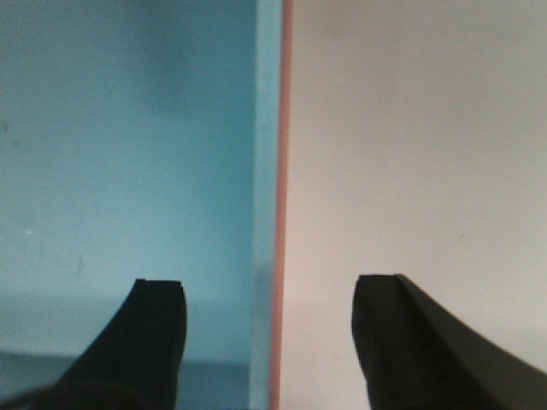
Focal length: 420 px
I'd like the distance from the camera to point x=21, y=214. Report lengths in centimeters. 21.2cm
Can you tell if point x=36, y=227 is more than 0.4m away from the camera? No
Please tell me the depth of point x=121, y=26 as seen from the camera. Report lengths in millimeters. 189mm
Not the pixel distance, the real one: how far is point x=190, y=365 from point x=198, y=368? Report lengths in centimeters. 0.5cm
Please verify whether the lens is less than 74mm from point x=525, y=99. No
